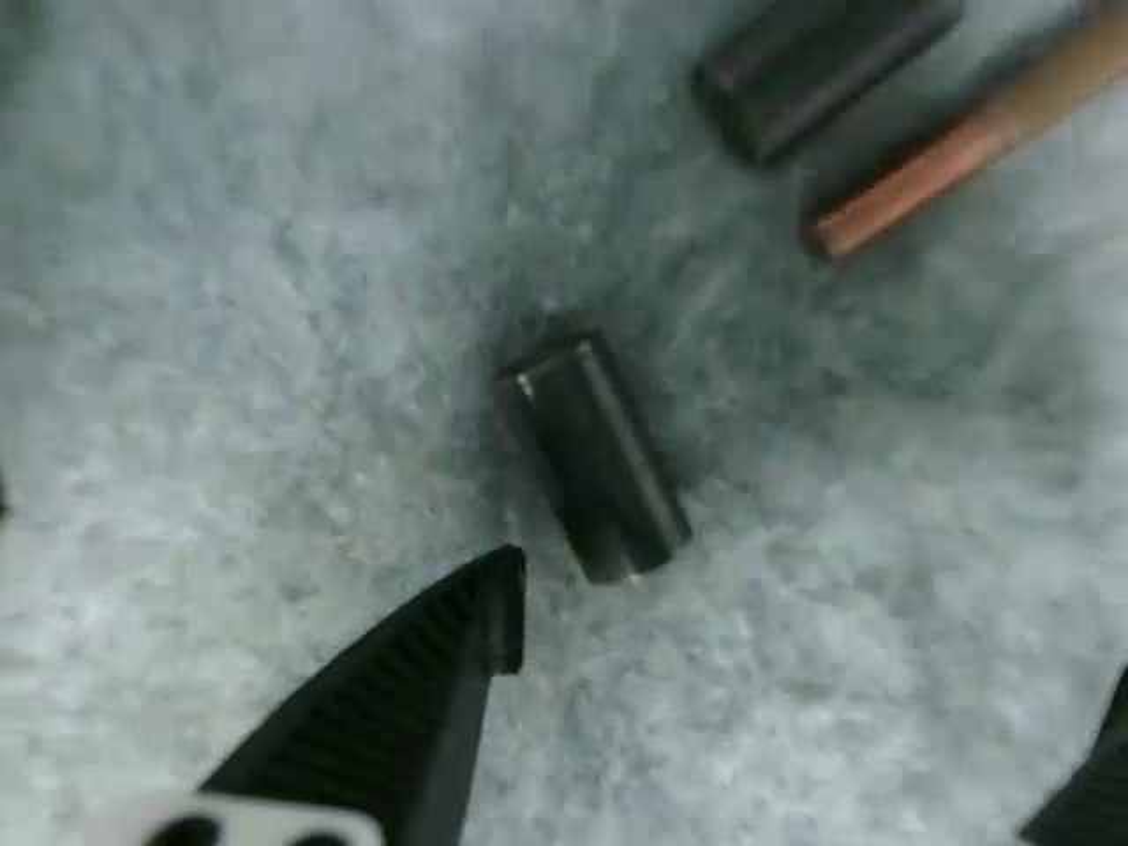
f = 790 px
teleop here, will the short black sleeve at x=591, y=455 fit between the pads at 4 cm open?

yes

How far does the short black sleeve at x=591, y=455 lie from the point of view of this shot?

11.3 cm or so.

